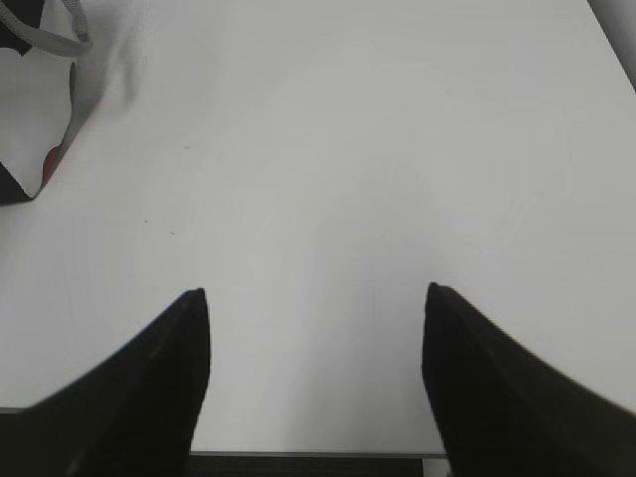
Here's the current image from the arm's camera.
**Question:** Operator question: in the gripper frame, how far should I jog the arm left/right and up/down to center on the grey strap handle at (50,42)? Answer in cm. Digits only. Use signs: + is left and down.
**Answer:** [+20.4, -4.1]

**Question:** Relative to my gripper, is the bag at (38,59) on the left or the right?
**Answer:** left

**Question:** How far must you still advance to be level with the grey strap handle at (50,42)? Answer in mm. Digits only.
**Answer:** 319

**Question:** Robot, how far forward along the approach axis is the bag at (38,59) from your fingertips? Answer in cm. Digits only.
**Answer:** 33.1

